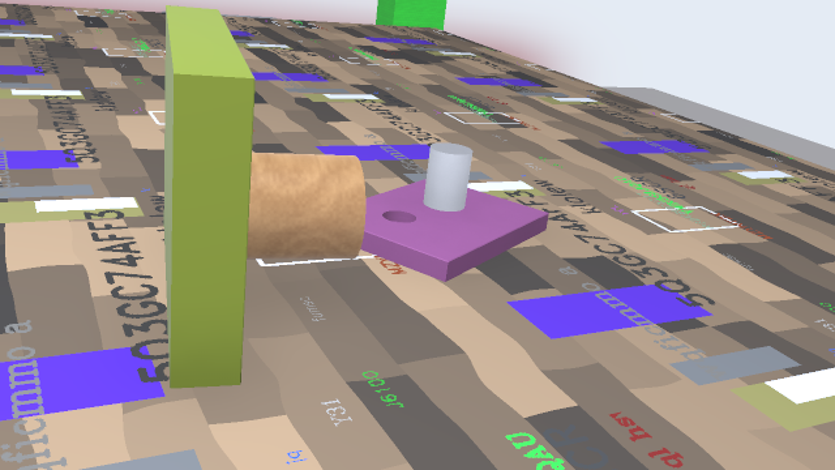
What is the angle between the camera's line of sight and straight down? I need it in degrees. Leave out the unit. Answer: 69
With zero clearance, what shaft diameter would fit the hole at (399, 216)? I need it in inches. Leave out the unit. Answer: 0.8
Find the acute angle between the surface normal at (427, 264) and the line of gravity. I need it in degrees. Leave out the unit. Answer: 90
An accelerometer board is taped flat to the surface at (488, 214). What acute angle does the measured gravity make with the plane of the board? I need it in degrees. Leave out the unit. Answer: 90
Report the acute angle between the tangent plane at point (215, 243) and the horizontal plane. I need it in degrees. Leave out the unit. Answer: 90
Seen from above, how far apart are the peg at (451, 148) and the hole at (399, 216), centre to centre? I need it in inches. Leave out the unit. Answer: 1.7
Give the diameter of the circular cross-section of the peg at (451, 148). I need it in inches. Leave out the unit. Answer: 1.0
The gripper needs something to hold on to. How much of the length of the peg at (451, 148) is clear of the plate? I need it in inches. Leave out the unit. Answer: 1.4
